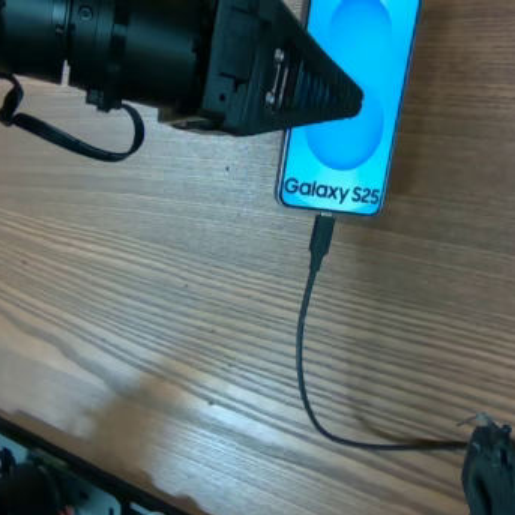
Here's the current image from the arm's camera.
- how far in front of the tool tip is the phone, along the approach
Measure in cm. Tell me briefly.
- Roughly 22 cm.
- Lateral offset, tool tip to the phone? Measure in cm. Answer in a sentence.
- It's 6 cm right.
